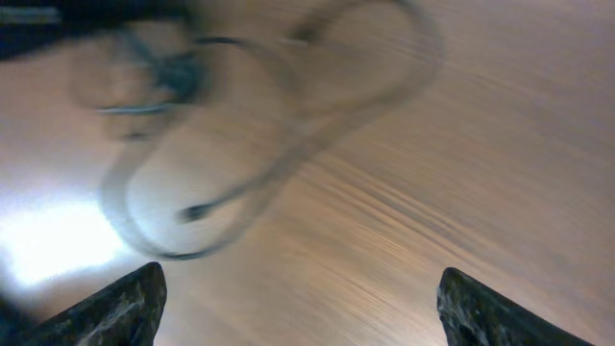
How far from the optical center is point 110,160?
41.2 cm

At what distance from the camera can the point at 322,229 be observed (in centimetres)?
33.0

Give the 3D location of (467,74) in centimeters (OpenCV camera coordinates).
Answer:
(17.0, -10.1, 32.3)

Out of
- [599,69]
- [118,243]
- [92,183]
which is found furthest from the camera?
[92,183]

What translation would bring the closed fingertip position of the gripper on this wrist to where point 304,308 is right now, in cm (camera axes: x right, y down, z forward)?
(-0.1, 10.5, 22.5)

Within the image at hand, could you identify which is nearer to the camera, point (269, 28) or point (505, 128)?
point (505, 128)

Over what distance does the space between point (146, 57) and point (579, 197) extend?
0.52 meters

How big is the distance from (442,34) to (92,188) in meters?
0.47

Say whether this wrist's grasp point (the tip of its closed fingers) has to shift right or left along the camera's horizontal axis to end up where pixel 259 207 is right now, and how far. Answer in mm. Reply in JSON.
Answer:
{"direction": "left", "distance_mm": 50}

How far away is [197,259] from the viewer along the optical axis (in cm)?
35.7

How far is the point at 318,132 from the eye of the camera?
35.0 centimetres

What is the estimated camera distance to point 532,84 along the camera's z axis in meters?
0.31

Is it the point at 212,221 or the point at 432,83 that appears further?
the point at 212,221

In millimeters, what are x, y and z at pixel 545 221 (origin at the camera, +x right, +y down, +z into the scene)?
(220, 46, 283)

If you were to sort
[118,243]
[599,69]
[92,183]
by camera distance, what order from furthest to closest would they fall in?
[92,183] → [118,243] → [599,69]

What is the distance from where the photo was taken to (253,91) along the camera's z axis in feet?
1.24

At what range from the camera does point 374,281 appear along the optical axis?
0.31 metres

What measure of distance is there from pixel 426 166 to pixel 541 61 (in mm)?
155

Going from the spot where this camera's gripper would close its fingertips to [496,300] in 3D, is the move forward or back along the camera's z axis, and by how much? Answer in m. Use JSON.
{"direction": "back", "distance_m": 0.025}

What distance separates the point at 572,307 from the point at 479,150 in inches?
6.09

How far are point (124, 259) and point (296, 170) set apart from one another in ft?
0.79

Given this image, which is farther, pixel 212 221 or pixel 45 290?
pixel 45 290

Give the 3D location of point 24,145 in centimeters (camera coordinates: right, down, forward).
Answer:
(-41.1, -3.8, 45.3)

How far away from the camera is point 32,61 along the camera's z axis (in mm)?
481

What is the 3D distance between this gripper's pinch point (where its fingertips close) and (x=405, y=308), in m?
0.24

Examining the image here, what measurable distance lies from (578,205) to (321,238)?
0.24 meters

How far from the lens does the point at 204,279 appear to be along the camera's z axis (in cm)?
35.1
